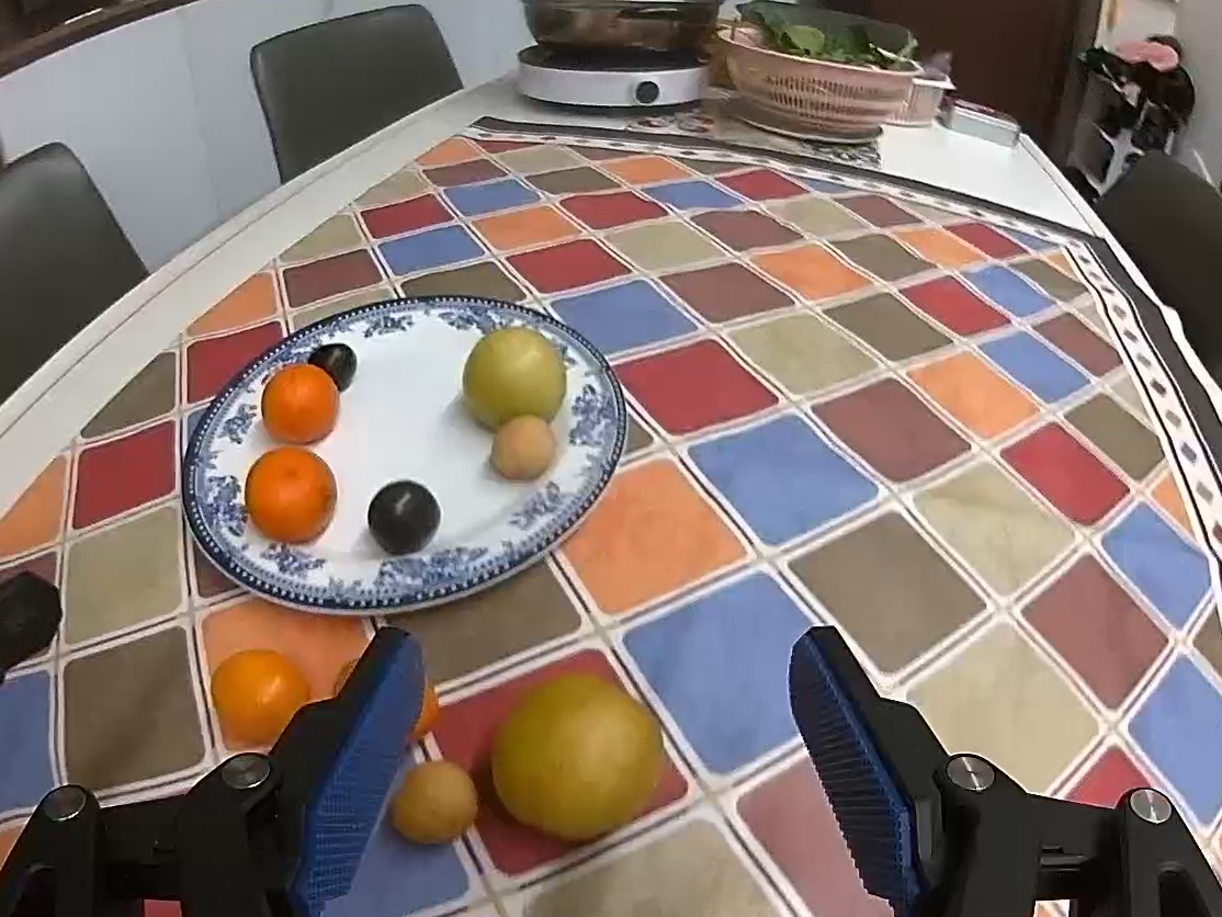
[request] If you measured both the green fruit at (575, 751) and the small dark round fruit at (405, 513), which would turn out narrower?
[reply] the small dark round fruit
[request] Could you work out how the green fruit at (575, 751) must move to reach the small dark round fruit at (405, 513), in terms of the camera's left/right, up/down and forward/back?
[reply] left: 7.1 centimetres; up: 5.7 centimetres; forward: 8.8 centimetres
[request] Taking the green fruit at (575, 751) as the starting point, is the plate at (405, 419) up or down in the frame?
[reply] up
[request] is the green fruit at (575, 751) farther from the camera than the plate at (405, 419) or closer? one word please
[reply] closer
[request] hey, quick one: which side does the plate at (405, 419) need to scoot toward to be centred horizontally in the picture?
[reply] right
